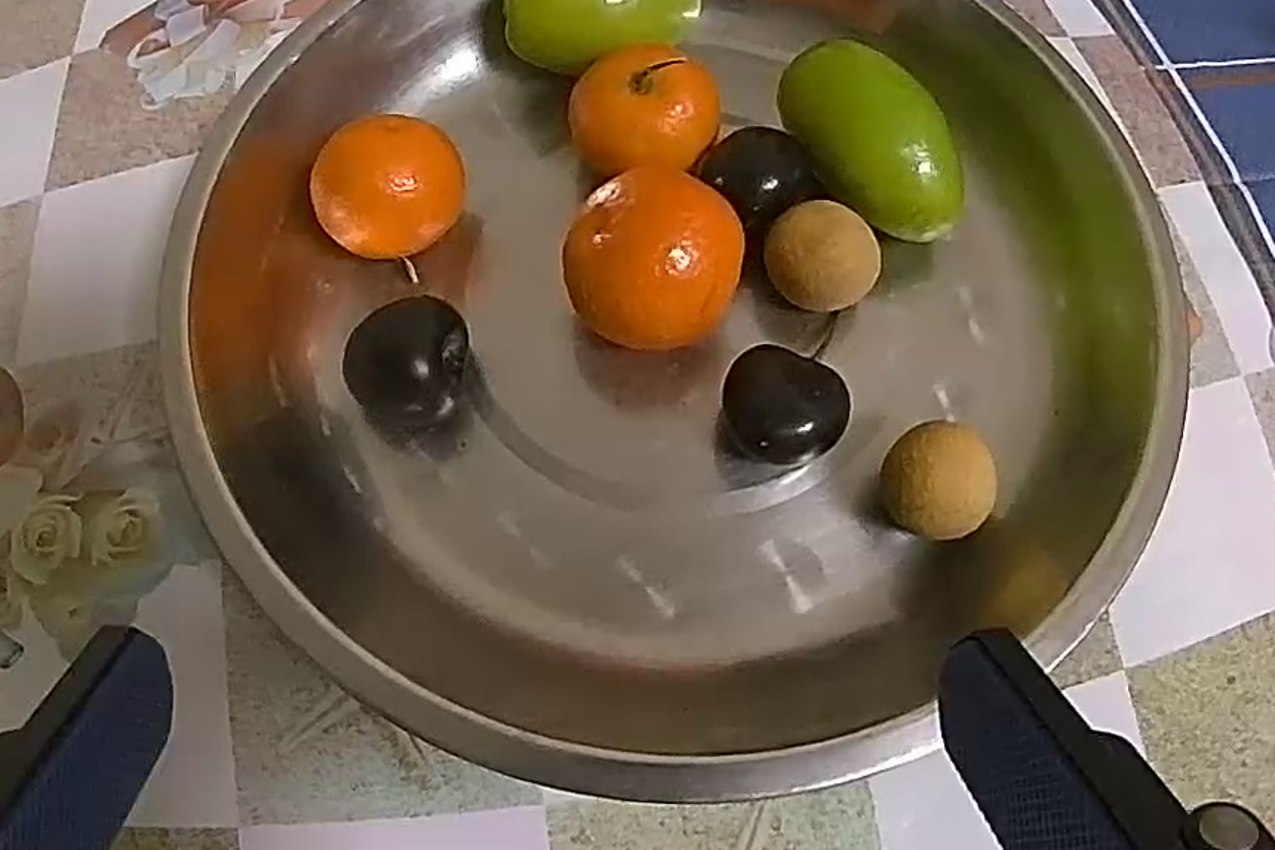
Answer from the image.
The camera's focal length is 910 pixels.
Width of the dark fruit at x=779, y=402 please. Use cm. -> 2.6 cm
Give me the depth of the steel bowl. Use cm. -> 18.7 cm
